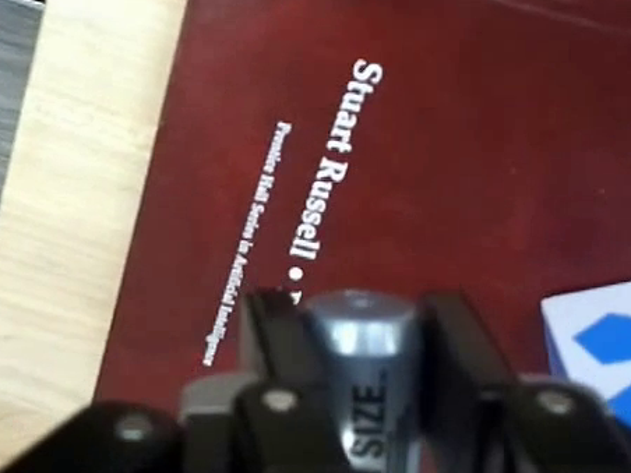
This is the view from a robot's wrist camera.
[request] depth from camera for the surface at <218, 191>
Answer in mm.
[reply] 300 mm.
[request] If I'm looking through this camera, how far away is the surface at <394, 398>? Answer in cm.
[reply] 16.3 cm.
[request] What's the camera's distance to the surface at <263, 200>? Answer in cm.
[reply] 30.1 cm.
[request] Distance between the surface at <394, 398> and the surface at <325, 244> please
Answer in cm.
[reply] 14.7 cm.
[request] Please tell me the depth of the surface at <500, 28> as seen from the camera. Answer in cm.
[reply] 27.9 cm.
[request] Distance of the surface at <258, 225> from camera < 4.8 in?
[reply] No.
